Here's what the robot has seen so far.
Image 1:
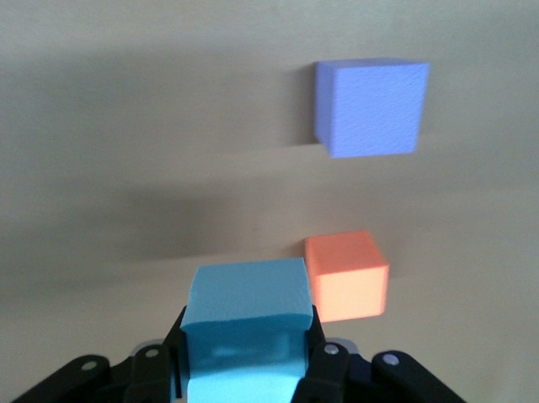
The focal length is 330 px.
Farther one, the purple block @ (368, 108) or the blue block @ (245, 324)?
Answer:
the purple block
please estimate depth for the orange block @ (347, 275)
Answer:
28.4 centimeters
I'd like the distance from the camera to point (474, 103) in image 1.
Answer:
28.0 centimeters
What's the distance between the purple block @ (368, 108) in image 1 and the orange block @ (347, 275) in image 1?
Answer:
14.5 centimeters
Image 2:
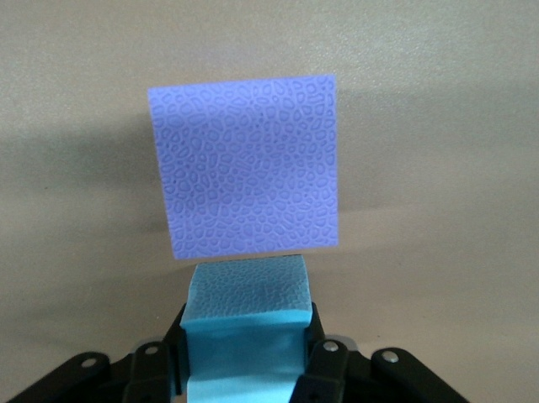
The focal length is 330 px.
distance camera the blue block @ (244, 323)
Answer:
12.8 centimeters
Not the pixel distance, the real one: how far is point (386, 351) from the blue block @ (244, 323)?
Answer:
5.3 centimeters
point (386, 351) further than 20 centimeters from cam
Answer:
no
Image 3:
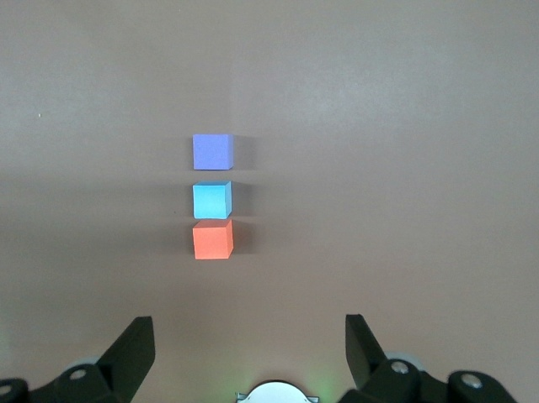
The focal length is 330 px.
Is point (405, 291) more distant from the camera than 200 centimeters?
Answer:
no
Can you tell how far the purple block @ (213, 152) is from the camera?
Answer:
55.8 centimeters
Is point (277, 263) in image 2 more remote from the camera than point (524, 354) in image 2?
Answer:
no
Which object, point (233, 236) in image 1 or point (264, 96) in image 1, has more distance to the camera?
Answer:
point (233, 236) in image 1
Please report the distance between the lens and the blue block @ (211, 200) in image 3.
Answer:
57.7 centimeters
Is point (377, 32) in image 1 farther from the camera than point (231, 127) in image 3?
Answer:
no
